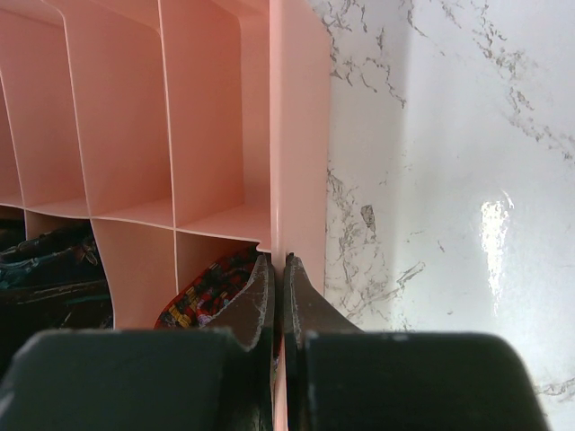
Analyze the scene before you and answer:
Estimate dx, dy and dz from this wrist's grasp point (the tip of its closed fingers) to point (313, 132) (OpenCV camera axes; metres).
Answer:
(0.015, -0.061, 0.018)

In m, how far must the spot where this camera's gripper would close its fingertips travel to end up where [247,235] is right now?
0.019

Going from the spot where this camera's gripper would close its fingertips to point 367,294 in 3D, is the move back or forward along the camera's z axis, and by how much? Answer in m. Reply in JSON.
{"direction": "forward", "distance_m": 0.059}

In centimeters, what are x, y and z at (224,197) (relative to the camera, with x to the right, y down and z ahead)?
(-3.6, -1.1, 20.5)

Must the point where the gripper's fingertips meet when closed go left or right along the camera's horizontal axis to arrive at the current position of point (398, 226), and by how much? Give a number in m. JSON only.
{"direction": "right", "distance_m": 0.064}

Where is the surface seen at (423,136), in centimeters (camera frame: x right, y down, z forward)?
(7.0, -4.0, 17.8)

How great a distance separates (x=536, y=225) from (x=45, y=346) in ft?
0.642

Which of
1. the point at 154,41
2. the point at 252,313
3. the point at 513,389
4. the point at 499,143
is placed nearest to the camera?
the point at 513,389

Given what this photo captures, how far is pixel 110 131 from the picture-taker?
0.647 ft

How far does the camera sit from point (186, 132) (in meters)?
0.173

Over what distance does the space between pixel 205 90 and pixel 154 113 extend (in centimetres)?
5.6

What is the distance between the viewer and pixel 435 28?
0.166 m

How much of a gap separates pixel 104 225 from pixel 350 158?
0.144 metres

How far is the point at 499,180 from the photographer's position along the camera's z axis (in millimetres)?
169

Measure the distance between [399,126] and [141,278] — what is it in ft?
0.570

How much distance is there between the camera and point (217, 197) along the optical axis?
0.200 meters

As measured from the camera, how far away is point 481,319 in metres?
0.185

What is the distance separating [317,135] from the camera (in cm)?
17.5

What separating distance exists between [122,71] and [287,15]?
122mm

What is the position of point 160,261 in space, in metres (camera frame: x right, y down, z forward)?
(-0.079, 0.029, 0.222)

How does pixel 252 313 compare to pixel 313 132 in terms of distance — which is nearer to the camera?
pixel 252 313

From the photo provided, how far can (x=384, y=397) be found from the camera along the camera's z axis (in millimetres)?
30

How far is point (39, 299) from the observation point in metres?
0.156

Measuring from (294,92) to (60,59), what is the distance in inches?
6.88

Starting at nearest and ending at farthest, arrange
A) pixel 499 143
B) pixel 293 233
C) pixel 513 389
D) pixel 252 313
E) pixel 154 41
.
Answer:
pixel 513 389 → pixel 252 313 → pixel 293 233 → pixel 499 143 → pixel 154 41

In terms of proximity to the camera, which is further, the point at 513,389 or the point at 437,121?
the point at 437,121

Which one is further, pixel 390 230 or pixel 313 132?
pixel 390 230
